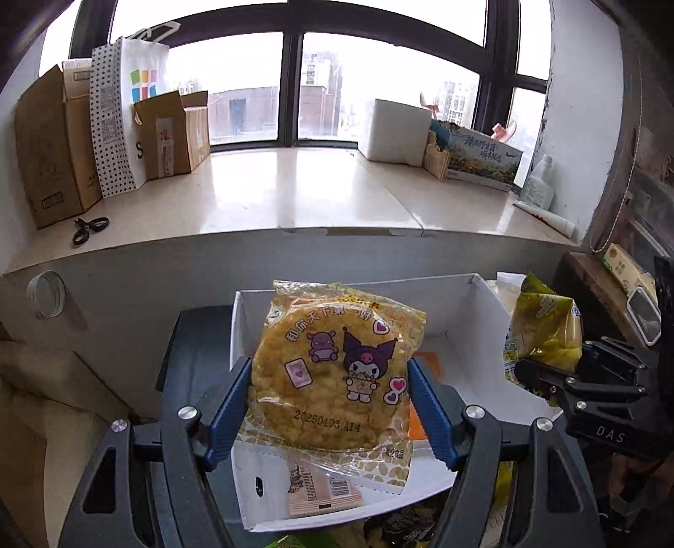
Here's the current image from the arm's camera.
Relative to the camera, is the round corn cake packet at (333,371) nearer than the white box at (485,312)? Format: JSON
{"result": true}
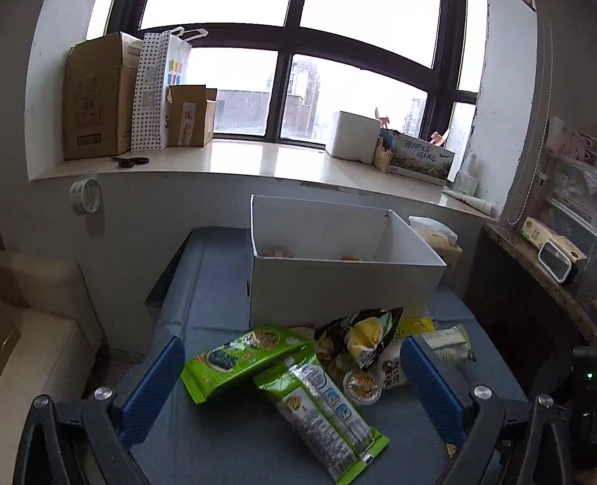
Relative to the camera, is the dark pouch at (363,332) nearer than the surface at (251,464)? Format: JSON
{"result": false}
